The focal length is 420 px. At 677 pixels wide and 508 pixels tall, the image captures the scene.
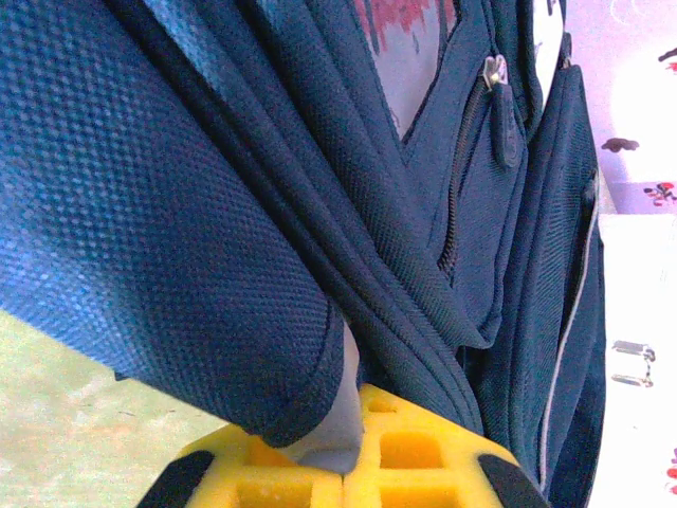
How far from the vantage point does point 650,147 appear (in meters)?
0.53

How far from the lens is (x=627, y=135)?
0.53 m

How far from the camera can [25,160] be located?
0.04 m

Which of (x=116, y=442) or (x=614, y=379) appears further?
(x=614, y=379)

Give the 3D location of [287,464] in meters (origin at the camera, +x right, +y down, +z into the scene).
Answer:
(-0.008, 0.031, 0.060)

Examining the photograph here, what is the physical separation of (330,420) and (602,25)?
496mm

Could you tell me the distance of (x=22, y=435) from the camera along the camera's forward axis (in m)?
0.12

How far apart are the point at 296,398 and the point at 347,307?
0.03 m

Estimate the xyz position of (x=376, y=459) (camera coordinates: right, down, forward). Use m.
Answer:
(0.006, 0.031, 0.062)

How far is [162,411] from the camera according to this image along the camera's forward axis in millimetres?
154

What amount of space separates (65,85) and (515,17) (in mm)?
219

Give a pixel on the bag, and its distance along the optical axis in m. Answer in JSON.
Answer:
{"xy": [212, 211], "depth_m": 0.056}

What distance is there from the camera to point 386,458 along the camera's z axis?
0.224ft

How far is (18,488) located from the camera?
0.409ft

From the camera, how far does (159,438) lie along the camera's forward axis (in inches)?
6.06

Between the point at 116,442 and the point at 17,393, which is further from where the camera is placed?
the point at 116,442

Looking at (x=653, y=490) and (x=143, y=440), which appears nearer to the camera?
(x=143, y=440)
